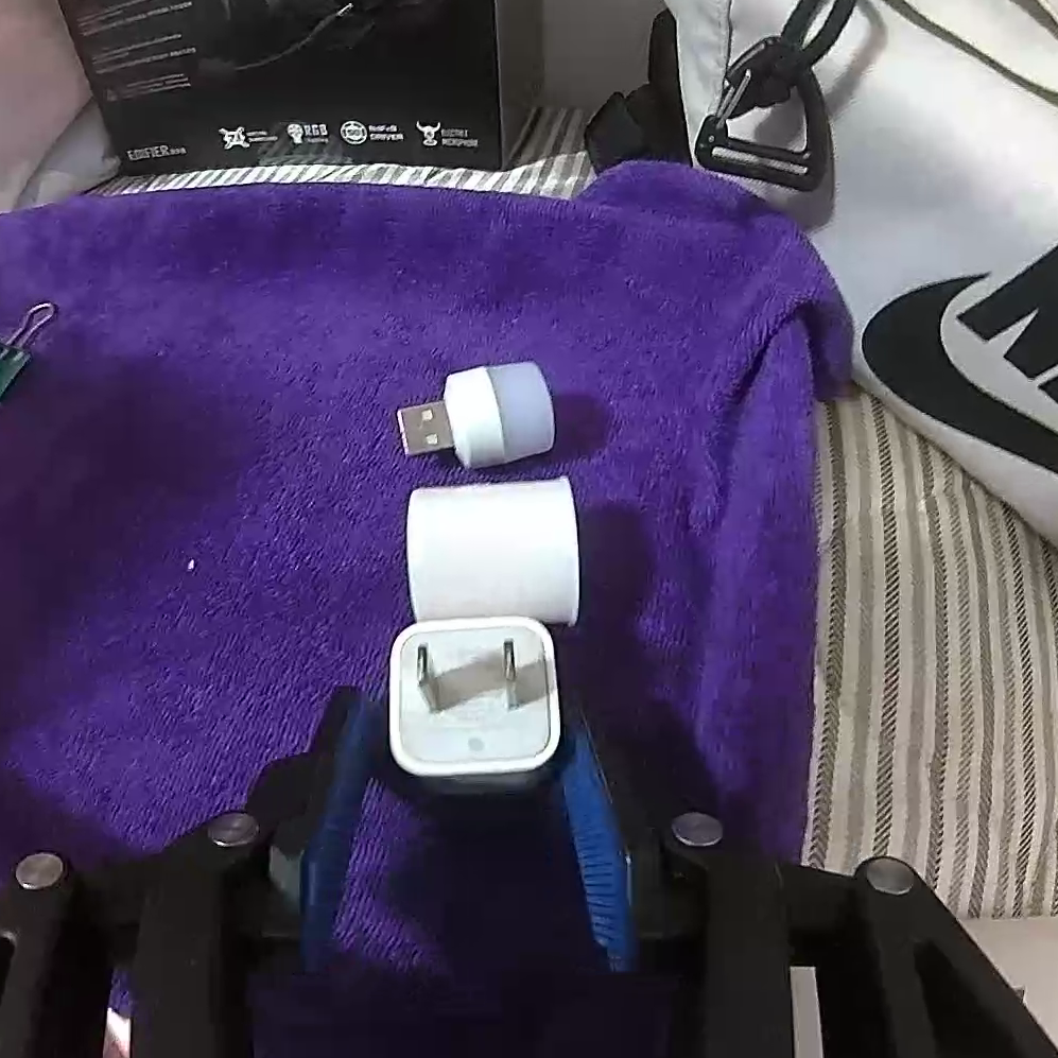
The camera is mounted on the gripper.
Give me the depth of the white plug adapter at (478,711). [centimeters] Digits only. 10.2
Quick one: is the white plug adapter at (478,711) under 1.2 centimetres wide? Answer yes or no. No
